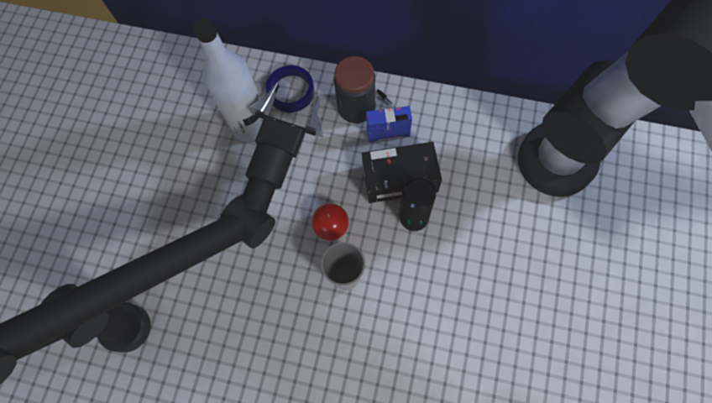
<question>What depth does the camera see the jar seen at (354,88) at?
A. 92 cm
B. 186 cm</question>
<answer>A</answer>
<question>What distance is the bottle seen at (228,82) from the camera at?
A. 47 cm
B. 268 cm
C. 150 cm
D. 84 cm</question>
<answer>D</answer>
<question>how far between the bottle seen at (228,82) and the jar seen at (354,88)
A. 35 cm
B. 22 cm</question>
<answer>B</answer>
<question>Guess how far the box seen at (389,123) is from the lens.
A. 96 cm
B. 188 cm</question>
<answer>A</answer>
